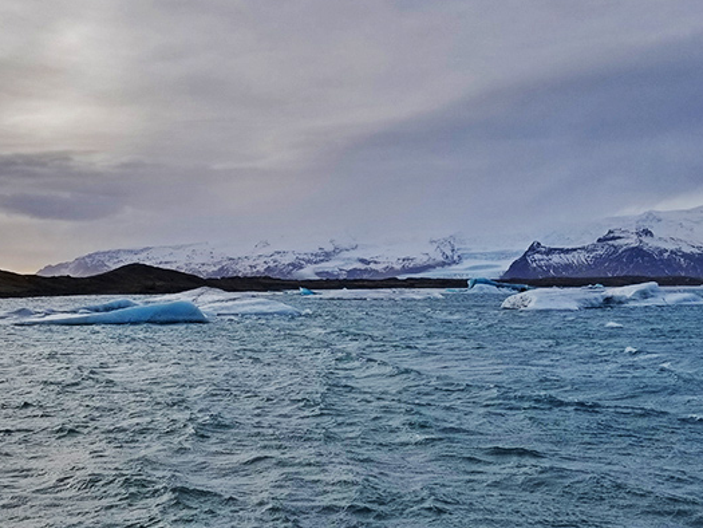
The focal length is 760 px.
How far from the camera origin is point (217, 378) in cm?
2189

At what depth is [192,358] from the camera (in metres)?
28.0

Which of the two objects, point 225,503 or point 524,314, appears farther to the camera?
point 524,314

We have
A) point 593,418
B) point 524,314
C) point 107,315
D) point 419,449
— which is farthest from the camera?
point 524,314

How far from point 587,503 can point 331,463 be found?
367cm

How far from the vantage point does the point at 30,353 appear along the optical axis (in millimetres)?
29896

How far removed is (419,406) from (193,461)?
6820 mm

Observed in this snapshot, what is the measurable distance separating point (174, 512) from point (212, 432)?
16.0ft

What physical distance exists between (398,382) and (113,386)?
25.7 ft

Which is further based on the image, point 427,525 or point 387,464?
point 387,464

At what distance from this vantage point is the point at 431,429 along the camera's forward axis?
1444 centimetres

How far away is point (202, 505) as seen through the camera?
30.5 feet

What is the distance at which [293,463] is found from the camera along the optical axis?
1159cm

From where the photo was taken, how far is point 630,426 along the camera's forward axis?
15012 millimetres

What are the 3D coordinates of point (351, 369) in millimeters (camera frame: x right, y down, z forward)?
(-32, 3457, 25046)

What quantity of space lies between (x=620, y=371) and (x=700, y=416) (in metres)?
7.98

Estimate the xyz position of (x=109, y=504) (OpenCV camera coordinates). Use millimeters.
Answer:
(-3018, 2999, 9221)

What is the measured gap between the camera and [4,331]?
4318cm

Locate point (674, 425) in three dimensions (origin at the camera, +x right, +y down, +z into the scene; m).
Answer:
(6.09, 3.07, 15.14)

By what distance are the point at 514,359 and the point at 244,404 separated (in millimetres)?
13553

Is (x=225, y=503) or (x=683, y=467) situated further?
(x=683, y=467)

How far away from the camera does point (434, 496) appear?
32.9 ft

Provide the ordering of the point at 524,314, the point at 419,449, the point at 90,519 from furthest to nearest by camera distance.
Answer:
the point at 524,314 > the point at 419,449 > the point at 90,519
